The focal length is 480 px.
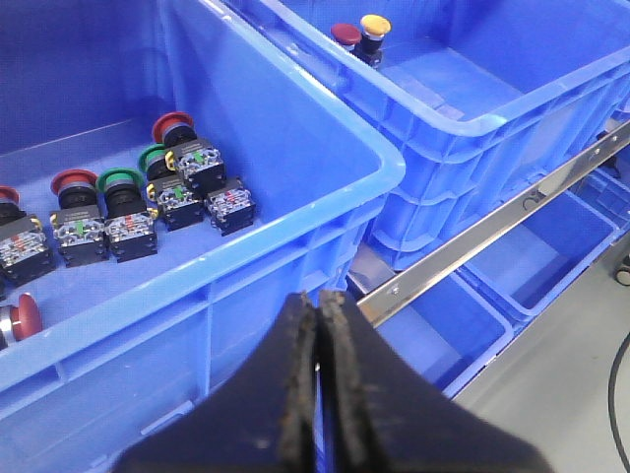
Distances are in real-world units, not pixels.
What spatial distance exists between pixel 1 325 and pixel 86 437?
0.106 m

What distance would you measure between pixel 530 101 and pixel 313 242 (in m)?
0.216

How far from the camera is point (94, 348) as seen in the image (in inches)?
8.17

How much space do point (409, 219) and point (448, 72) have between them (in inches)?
15.41

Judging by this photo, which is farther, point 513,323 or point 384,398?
point 513,323

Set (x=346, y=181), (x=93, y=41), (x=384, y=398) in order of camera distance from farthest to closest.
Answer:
(x=93, y=41), (x=346, y=181), (x=384, y=398)

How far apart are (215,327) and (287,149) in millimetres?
158

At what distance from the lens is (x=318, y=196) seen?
366mm

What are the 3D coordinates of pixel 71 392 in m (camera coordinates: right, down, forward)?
(-0.113, 0.082, 0.226)

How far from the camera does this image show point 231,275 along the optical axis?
0.797 feet

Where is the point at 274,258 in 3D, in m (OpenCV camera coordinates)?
(-0.023, 0.024, 0.261)

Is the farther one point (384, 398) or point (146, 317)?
point (146, 317)

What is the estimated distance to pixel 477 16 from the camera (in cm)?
71.6

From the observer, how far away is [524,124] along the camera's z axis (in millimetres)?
393

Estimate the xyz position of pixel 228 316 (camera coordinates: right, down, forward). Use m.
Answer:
(-0.049, 0.058, 0.274)

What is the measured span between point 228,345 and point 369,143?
15.5 cm

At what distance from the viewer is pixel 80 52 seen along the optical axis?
0.440m

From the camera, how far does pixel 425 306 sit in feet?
3.724

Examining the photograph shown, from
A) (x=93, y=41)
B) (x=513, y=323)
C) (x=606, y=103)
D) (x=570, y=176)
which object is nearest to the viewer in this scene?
(x=93, y=41)

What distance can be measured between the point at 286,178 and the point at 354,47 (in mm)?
311

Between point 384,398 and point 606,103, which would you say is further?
point 606,103

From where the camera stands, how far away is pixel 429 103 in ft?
2.128

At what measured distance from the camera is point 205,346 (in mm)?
277
